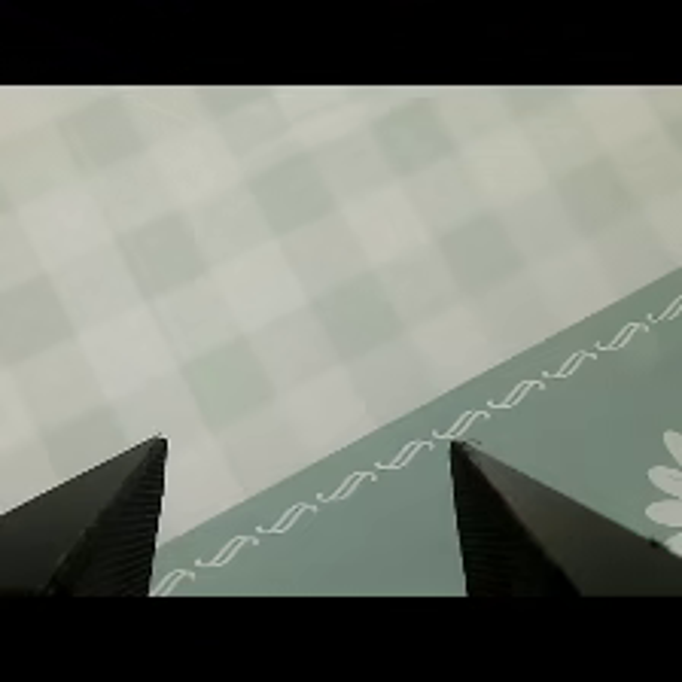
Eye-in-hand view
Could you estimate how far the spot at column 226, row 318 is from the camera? It's roughly 15.1 in from the lens.
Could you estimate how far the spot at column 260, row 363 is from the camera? It's roughly 15.0 in from the lens.
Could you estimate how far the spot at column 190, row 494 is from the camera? It's roughly 14.5 in from the lens.
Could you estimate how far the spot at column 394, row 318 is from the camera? It's roughly 15.5 in from the lens.
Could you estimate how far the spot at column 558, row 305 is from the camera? It's roughly 15.8 in from the lens.
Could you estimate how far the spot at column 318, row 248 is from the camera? It's roughly 15.6 in from the lens.
